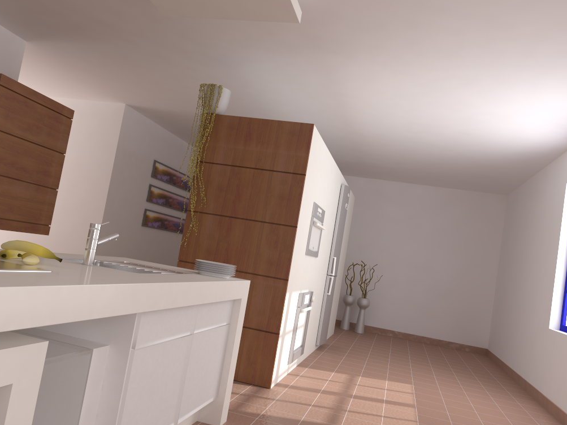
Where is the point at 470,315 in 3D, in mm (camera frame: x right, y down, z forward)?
(2899, 1595, 7796)

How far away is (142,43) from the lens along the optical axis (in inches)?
163

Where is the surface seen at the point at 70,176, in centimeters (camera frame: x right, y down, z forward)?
(-265, -45, 623)

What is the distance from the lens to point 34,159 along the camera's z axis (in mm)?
4330

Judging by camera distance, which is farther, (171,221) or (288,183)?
(171,221)

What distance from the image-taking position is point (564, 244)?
16.1ft

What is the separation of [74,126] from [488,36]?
5.05 meters

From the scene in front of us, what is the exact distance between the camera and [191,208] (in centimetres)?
396

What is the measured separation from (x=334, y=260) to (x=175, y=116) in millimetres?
2726

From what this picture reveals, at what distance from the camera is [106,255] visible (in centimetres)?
625

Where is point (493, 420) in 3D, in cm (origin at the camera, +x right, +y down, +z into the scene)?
(161, 159, 384)

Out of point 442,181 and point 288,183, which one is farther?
point 442,181

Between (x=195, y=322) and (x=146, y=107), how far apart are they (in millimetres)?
4483

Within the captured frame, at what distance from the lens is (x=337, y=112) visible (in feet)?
16.7

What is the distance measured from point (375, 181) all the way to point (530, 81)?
4793 mm

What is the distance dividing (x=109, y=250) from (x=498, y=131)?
4.68 meters

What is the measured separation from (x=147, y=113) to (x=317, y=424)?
15.5ft

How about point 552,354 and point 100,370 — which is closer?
point 100,370

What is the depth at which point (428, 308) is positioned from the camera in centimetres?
794

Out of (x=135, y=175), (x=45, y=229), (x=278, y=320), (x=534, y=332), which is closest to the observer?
(x=278, y=320)

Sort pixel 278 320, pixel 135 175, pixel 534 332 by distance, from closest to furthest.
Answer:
pixel 278 320, pixel 534 332, pixel 135 175

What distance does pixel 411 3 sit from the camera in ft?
9.35

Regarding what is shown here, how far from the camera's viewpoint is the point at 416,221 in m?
8.16
